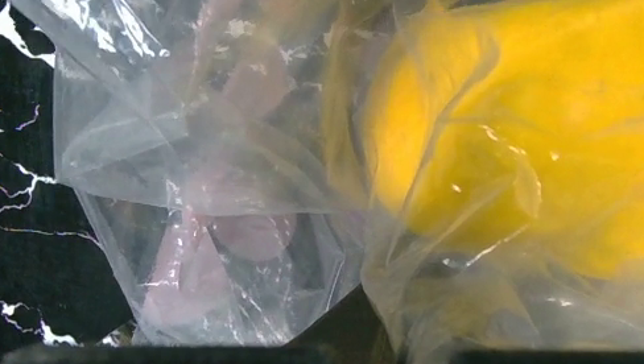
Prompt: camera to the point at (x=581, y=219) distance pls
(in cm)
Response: 12.8 cm.

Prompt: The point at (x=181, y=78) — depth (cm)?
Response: 18.6 cm.

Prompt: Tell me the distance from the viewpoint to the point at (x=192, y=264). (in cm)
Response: 20.1 cm.

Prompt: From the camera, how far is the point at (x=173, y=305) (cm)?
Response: 20.9 cm.

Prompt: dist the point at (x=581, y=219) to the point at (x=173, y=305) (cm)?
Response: 14.2 cm.

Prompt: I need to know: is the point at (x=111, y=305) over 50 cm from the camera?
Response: No.

